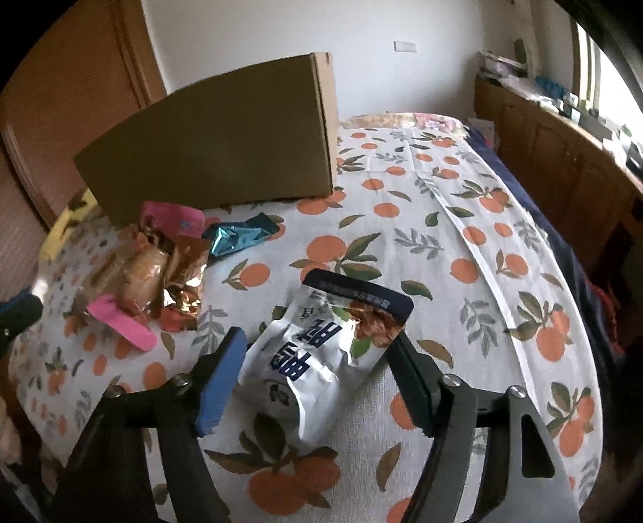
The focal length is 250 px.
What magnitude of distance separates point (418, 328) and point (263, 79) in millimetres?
187

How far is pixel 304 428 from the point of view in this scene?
91 millimetres

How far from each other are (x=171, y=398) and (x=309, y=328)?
0.235ft

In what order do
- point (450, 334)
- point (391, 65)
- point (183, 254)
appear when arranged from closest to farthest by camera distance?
point (450, 334) < point (183, 254) < point (391, 65)

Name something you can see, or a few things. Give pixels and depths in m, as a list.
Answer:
- pouch (322, 354): 0.105 m

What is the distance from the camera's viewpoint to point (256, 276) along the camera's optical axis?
0.166m

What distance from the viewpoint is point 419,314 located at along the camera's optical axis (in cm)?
13.0

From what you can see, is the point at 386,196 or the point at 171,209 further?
the point at 386,196

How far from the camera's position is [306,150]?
178 millimetres

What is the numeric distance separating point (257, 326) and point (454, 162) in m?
0.269

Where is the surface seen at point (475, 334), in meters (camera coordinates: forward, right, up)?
(0.114, 0.091, -0.039)

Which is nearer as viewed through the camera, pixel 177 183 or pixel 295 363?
pixel 295 363

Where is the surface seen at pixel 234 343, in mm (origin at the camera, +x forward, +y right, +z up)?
(97, -34, -32)

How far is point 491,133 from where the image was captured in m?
1.240

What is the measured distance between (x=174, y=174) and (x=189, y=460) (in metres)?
0.232

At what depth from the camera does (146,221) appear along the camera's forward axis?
6.61 inches

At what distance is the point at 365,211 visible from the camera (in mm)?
195

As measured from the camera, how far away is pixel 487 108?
4.022ft
